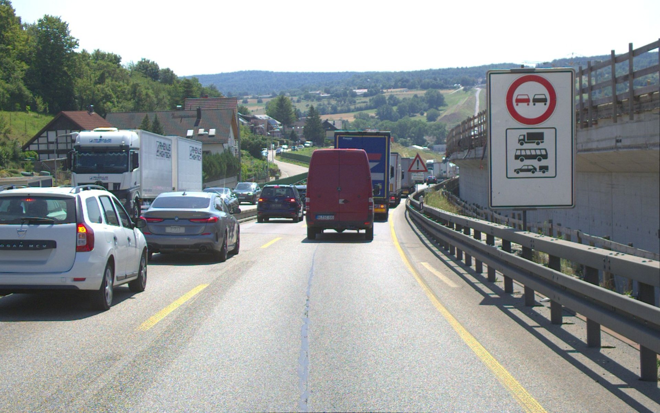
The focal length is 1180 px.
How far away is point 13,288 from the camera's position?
1324cm

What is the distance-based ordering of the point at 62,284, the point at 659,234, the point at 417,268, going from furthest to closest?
the point at 659,234 → the point at 417,268 → the point at 62,284

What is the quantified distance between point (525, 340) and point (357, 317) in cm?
269

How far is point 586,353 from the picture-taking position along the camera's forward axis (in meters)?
11.2

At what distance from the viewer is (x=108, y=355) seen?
10886 millimetres

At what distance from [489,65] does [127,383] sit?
9.12 m

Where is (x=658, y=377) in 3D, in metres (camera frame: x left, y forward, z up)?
(-2.62, 9.33, -1.38)

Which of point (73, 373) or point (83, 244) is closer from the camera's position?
point (73, 373)

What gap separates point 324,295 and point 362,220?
16152 millimetres

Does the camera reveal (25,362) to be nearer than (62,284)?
Yes

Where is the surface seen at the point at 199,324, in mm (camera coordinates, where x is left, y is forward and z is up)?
(1455, 13374, -1372)

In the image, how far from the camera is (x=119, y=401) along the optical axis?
859 cm

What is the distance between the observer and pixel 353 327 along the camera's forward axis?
43.4 feet

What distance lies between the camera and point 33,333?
41.1ft

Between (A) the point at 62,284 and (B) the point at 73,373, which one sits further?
(A) the point at 62,284

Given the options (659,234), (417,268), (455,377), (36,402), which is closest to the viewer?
(36,402)

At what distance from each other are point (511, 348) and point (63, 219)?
206 inches

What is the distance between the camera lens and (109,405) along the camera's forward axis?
8406mm

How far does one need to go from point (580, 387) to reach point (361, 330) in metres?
3.94

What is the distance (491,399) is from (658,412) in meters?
1.21

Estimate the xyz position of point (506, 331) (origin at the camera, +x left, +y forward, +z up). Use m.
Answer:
(-1.96, 12.89, -1.41)

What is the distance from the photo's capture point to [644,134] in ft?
88.1

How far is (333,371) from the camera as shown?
10.1 metres
